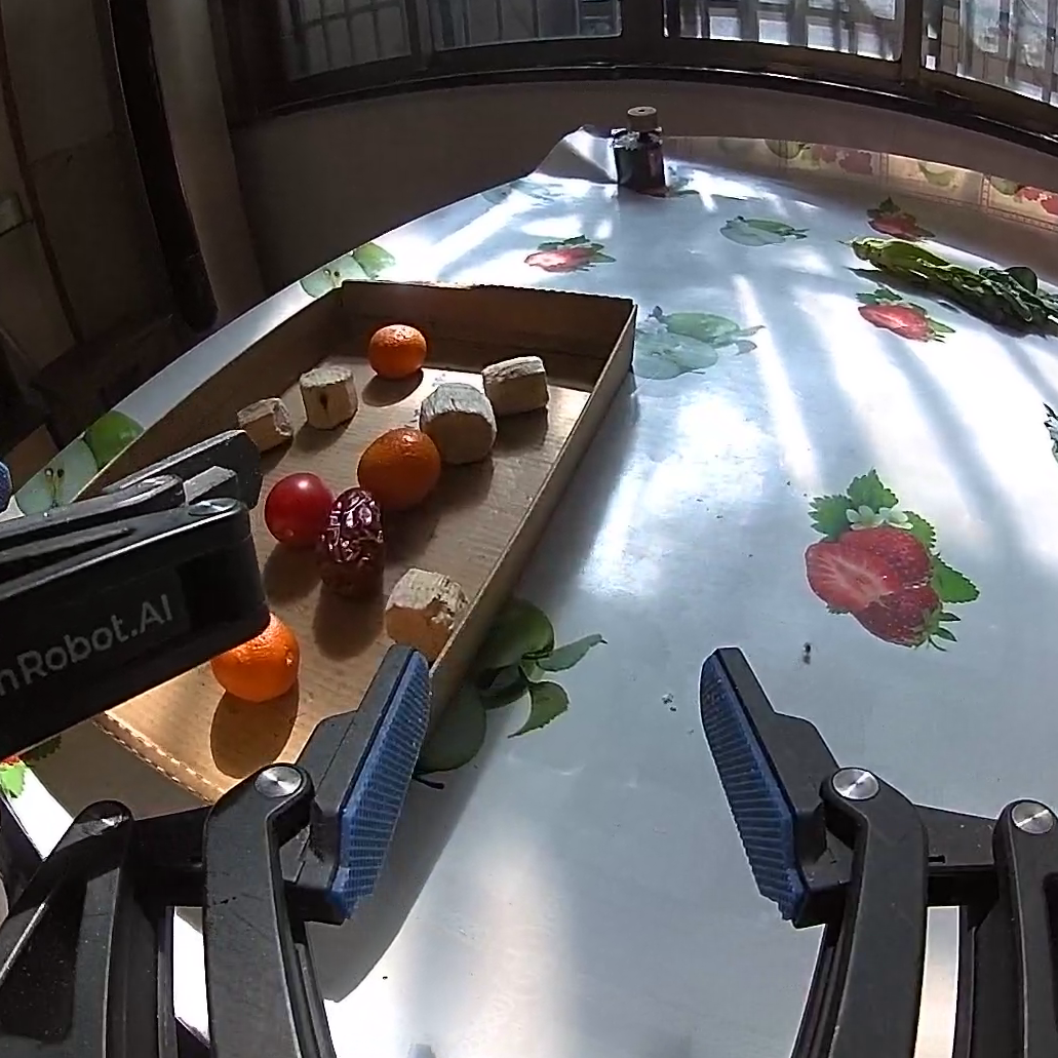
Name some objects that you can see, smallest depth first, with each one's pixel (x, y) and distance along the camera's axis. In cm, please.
- orange fruit: [264, 668], 18.0 cm
- red date: [351, 544], 21.5 cm
- orange fruit: [401, 467], 24.5 cm
- cardboard box: [482, 521], 25.8 cm
- orange fruit: [394, 351], 33.5 cm
- dark glass jar: [637, 149], 63.2 cm

